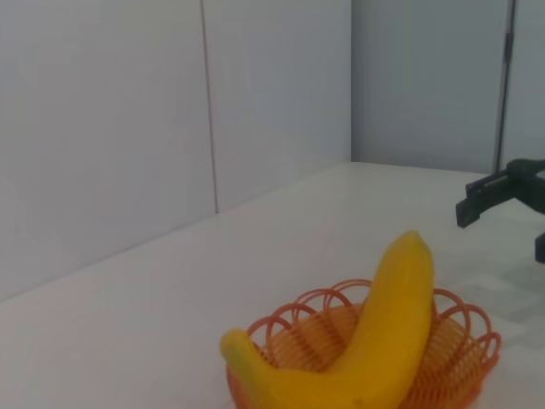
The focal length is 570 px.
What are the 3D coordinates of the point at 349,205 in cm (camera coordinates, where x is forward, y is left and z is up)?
(74.4, -10.0, -0.2)

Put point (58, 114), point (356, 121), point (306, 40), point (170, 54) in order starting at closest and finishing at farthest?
1. point (58, 114)
2. point (170, 54)
3. point (306, 40)
4. point (356, 121)

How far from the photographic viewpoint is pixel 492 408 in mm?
339

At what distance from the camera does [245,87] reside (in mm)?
734

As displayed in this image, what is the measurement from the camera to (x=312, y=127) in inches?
34.95

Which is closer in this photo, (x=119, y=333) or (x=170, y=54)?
(x=119, y=333)

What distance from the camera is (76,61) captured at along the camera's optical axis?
20.71 inches

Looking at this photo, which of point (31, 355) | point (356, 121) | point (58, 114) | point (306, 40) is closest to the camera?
point (31, 355)

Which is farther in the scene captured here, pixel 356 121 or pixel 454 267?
pixel 356 121

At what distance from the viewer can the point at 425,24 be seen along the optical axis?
88.6 centimetres

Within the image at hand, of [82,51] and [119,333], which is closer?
[119,333]

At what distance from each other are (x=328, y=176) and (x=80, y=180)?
444 millimetres

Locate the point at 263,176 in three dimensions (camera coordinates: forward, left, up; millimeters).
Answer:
(798, 12, 39)

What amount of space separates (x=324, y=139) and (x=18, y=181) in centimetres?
52.5

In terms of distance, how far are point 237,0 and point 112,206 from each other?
0.967ft

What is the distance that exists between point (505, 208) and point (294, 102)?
32.1 cm

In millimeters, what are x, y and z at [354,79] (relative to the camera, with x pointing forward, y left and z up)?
(979, -139, 213)

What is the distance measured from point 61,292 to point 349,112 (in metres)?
0.604

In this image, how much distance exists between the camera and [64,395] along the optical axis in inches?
14.59

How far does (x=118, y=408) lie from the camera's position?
35.5 centimetres

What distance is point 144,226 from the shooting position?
0.630 meters

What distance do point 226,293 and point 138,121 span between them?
0.212 meters

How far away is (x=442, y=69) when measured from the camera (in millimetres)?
890
